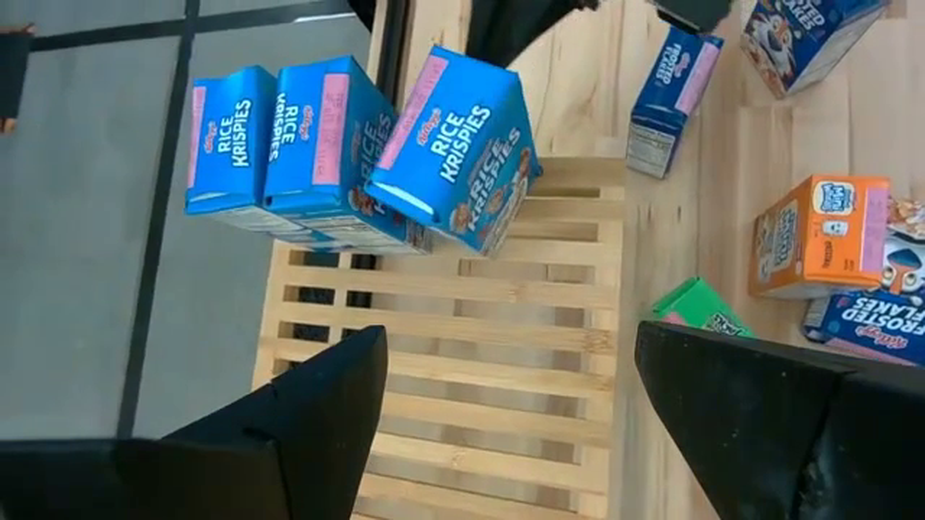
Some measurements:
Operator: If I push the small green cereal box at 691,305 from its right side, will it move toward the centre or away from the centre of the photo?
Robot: toward the centre
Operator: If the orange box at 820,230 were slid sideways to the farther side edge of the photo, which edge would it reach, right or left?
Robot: left
